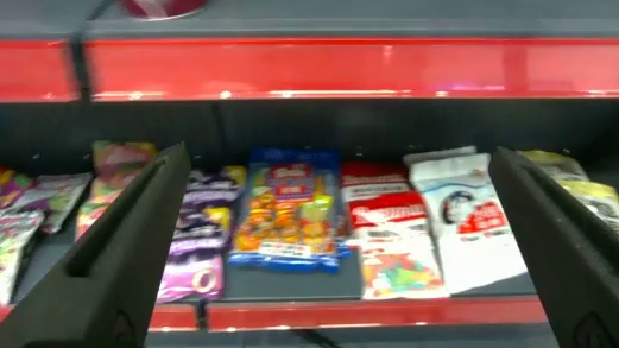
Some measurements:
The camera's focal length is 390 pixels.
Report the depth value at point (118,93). about 26.5 centimeters
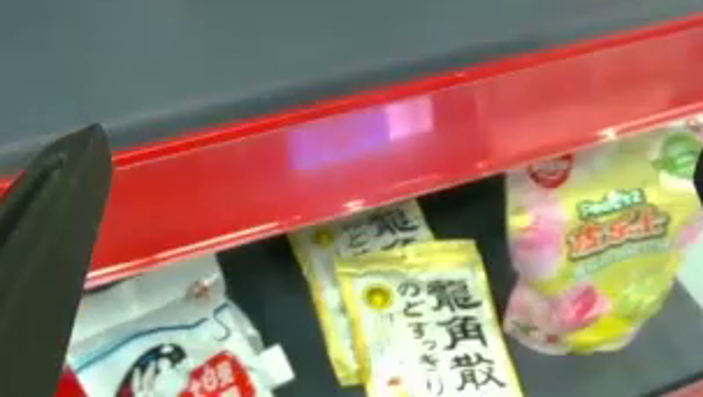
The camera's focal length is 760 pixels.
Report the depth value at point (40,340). about 10.0 centimeters
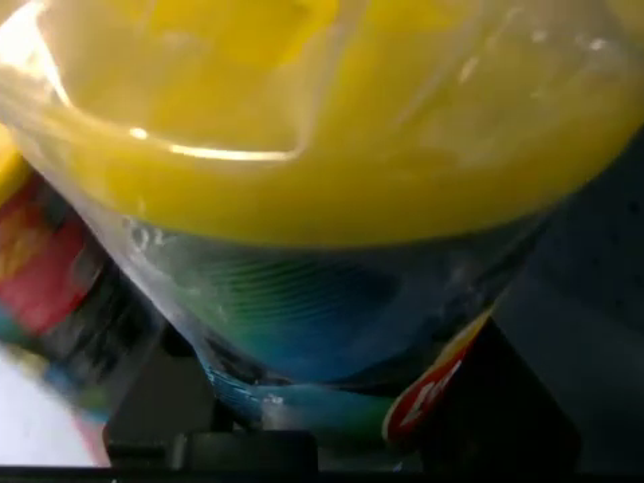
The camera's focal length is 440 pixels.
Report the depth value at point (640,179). about 25.1 centimeters
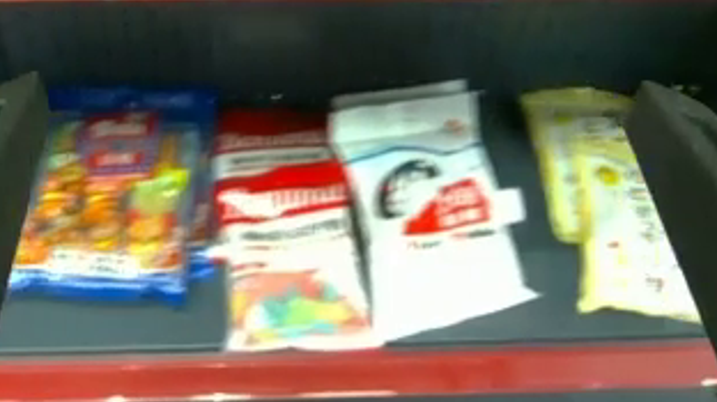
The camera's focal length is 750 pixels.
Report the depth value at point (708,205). about 10.9 centimeters
